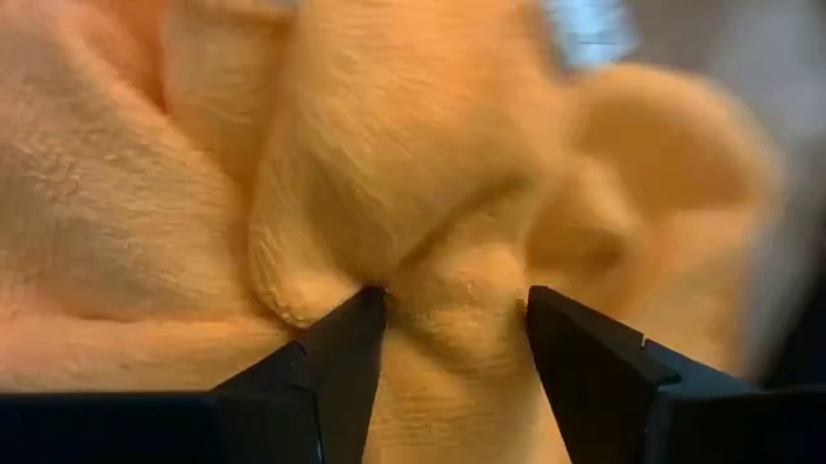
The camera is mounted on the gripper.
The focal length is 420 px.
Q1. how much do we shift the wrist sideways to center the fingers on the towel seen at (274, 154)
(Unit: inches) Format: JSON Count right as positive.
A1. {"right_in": -1.6}

